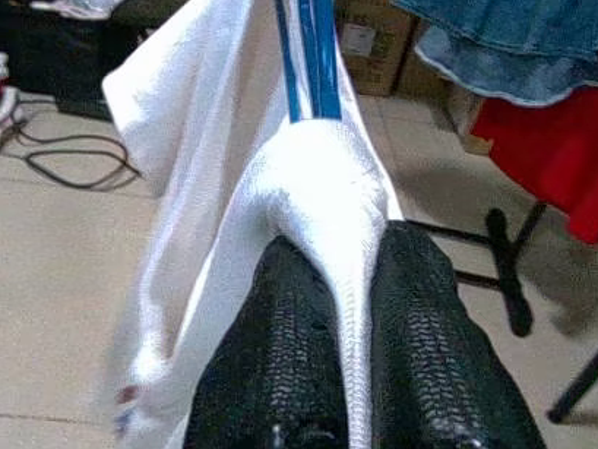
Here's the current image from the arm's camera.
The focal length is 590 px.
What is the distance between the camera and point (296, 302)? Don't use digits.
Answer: three inches
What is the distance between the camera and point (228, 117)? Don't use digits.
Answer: seven inches
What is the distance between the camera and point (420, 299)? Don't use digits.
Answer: three inches
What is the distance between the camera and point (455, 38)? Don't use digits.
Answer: thirty-nine inches
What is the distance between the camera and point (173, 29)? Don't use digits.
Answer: eleven inches
